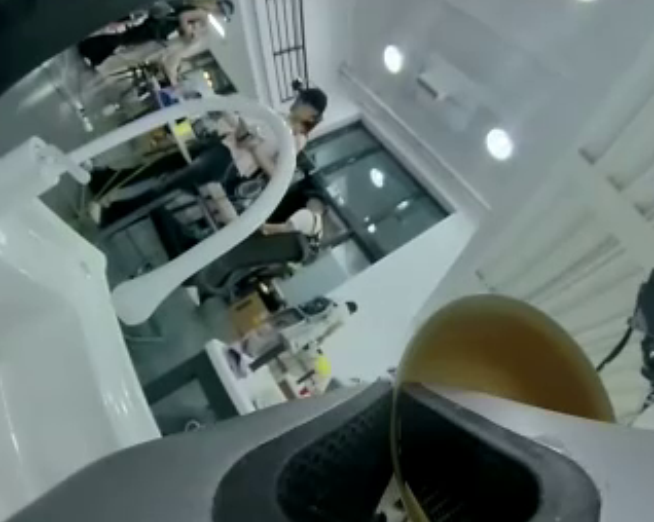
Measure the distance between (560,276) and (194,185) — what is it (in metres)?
2.545

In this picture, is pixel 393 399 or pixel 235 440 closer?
pixel 235 440

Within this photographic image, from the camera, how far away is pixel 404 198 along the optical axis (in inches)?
212.40

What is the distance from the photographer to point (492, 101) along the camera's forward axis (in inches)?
133.57

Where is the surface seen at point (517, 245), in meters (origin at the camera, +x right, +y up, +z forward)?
(1.493, 0.103, 2.175)

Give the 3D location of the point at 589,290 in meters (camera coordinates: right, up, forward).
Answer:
(1.843, -0.256, 1.754)

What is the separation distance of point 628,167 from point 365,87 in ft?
17.606

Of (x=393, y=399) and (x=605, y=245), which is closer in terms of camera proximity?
(x=393, y=399)

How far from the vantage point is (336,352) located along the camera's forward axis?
14.015 feet

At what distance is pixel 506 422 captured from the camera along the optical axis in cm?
6.9

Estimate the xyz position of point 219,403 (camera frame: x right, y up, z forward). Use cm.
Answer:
(-36.2, -46.8, 99.5)

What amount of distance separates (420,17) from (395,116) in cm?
186.1

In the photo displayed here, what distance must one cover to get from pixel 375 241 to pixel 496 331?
16.905 feet

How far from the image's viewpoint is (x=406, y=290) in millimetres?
4452

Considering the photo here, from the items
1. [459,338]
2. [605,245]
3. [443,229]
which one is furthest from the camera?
[443,229]

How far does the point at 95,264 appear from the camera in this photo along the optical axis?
1.611 feet

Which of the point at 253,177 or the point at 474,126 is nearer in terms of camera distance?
the point at 253,177

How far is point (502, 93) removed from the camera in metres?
3.196

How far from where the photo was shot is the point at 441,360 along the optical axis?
12.8 cm

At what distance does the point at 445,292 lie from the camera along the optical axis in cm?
347.2

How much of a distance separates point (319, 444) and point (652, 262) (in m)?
2.161

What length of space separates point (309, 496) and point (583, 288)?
8.277ft

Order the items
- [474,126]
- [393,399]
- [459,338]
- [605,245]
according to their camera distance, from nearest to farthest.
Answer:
[393,399], [459,338], [605,245], [474,126]
